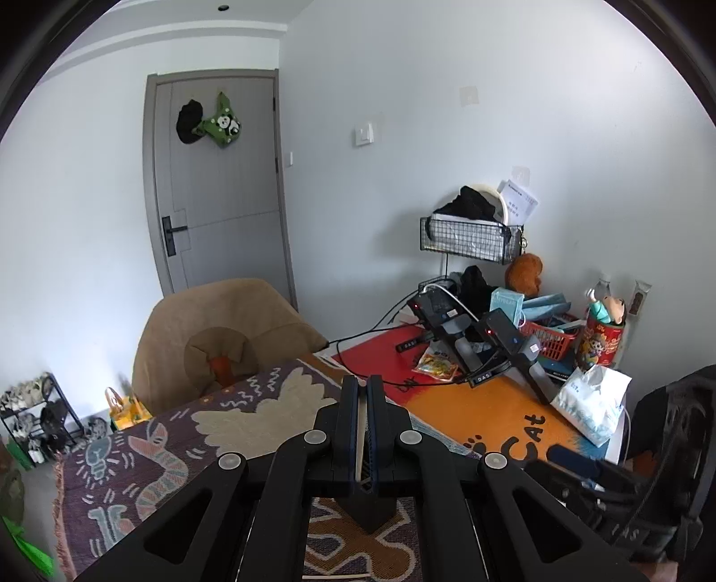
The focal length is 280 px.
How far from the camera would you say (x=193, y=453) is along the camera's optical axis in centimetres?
35.4

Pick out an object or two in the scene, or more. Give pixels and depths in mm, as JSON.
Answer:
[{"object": "grey door", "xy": [219, 179], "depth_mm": 1333}, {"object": "patterned cloth", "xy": [251, 417], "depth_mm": 446}]

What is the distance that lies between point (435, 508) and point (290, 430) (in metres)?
0.421

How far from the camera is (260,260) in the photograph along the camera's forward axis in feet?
5.509

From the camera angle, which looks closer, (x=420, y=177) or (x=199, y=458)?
(x=199, y=458)

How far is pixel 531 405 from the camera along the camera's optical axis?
0.428 m

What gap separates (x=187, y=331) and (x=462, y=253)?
74.5 cm

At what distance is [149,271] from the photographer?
1222 millimetres

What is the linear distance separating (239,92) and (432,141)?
1.329 meters

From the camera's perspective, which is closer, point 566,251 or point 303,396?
point 303,396

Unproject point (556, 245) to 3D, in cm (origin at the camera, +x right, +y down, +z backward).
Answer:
(50.1, -16.9, -56.2)

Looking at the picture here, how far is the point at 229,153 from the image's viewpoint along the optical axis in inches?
51.54

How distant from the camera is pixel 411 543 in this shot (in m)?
0.235

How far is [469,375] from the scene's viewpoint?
0.501 meters

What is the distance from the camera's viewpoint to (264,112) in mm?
1331

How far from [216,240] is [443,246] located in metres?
1.341

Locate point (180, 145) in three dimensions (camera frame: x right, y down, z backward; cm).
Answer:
(-101.3, -93.7, -109.5)

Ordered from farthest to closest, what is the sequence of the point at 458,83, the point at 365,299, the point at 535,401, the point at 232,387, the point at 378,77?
the point at 365,299 → the point at 378,77 → the point at 458,83 → the point at 232,387 → the point at 535,401
